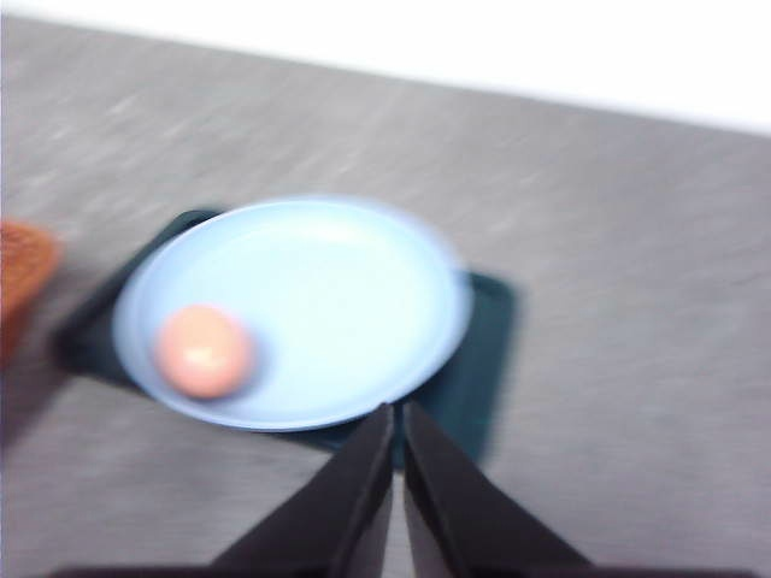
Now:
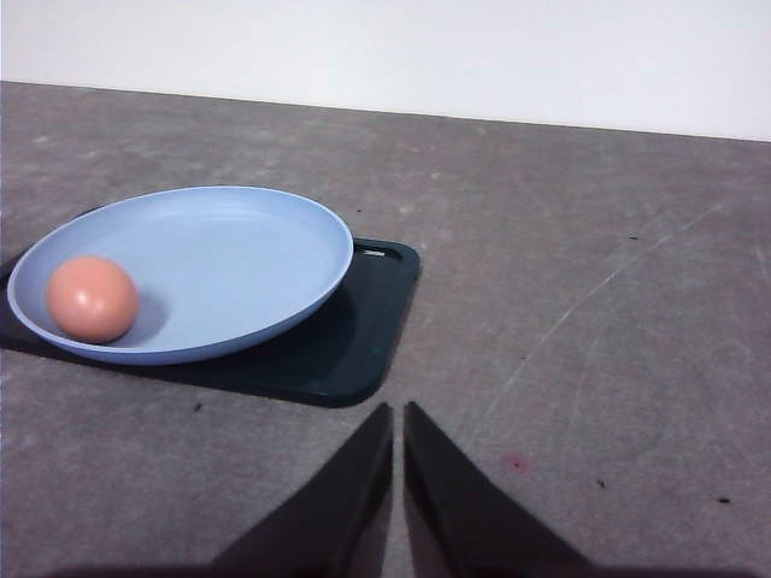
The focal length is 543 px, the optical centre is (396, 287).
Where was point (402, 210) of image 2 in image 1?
[496, 227]
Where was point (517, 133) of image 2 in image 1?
[611, 125]
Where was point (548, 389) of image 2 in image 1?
[657, 478]
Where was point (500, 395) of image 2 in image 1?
[608, 481]
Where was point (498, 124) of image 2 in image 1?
[590, 111]
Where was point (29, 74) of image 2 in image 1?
[96, 18]
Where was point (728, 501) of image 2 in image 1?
out of view
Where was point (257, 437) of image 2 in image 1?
hidden
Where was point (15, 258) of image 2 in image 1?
[112, 277]
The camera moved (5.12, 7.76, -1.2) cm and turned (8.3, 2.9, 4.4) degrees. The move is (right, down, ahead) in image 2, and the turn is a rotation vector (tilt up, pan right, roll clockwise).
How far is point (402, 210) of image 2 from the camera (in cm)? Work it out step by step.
Match in image 1: (496, 227)
Lens distortion: small
Without the rotation = (496, 227) rotated by (-8.3, -2.9, -4.4) degrees = (465, 300)
Parallax in y = 300 - 210 = 90 px
Pixels from centre = 300 - 287 = 13 px
Depth = (focal length * move down - pixels from centre * move ahead) / parallax = (543 * 7.76 - 13 * (-1.2)) / 90 = (4213.68 - (-15.6)) / 90 = 4229.28 / 90 = 47.0 cm
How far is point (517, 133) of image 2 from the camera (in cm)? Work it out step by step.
Match in image 1: (611, 125)
Lens distortion: small
Without the rotation = (611, 125) rotated by (-8.3, -2.9, -4.4) degrees = (564, 196)
Parallax in y = 196 - 133 = 63 px
Pixels from centre = 196 - 287 = -91 px
Depth = (focal length * move down - pixels from centre * move ahead) / parallax = (543 * 7.76 - (-91) * (-1.2)) / 63 = (4213.68 - 109.2) / 63 = 4104.48 / 63 = 65.2 cm
